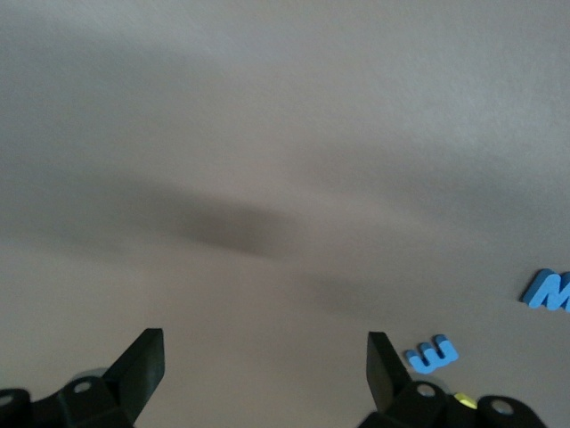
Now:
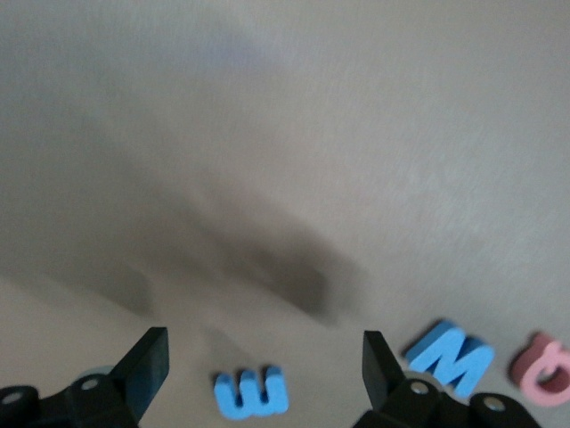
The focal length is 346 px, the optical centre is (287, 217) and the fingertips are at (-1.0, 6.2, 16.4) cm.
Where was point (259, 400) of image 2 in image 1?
[439, 356]
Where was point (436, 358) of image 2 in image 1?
[546, 295]
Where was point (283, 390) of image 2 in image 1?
[451, 347]
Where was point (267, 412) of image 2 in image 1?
[446, 362]
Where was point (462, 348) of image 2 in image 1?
[561, 283]
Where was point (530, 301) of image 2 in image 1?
out of view
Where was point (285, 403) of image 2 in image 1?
[455, 354]
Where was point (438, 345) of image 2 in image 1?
[544, 286]
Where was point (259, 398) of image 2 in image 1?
[438, 355]
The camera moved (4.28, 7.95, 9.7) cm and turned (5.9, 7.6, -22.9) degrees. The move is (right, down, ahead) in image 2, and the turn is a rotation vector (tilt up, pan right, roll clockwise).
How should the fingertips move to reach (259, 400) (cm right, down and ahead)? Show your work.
Match in image 1: (439, 356)
Lens distortion: small
Without the rotation = (439, 356) rotated by (-5.9, -7.6, 22.9) degrees = (322, 433)
Shift in x = 322 - 259 = 63 px
Pixels from centre = 322 - 287 = 35 px
Depth = (focal length × move right - pixels from centre × move ahead) / shift = (346 × 4.28 - 35 × 9.7) / 63 = (1480.88 - 339.5) / 63 = 1141.38 / 63 = 18.1 cm
Right of the camera = (x - centre x) × depth / focal length = (259 - 287) × 18.1 / 346 = -1.5 cm
Down from the camera = (y - centre y) × depth / focal length = (400 - 217) × 18.1 / 346 = 9.6 cm
From the fingertips = (right, down, depth) - fingertips = (-1.5, 9.6, 18.1) - (-1.0, 6.2, 16.4) = (-0.5, 3.4, 1.7) cm
Between the fingers? no
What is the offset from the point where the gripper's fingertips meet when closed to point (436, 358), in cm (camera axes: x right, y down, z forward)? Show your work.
Match in image 1: (546, 295)
Lens distortion: small
Without the rotation = (546, 295) rotated by (-5.9, -7.6, 22.9) degrees = (436, 409)
Shift in y = 409 - 358 = 51 px
Pixels from centre = 409 - 217 = 192 px
Depth = (focal length × move down - pixels from centre × move ahead) / shift = (346 × 7.95 - 192 × 9.7) / 51 = (2750.7 - 1862.4) / 51 = 888.3 / 51 = 17.4 cm
Right of the camera = (x - centre x) × depth / focal length = (436 - 287) × 17.4 / 346 = 7.5 cm
Down from the camera = (y - centre y) × depth / focal length = (358 - 217) × 17.4 / 346 = 7.1 cm
From the fingertips = (right, down, depth) - fingertips = (7.5, 7.1, 17.4) - (-1.0, 6.2, 16.4) = (8.5, 0.9, 1.0) cm
Between the fingers? no
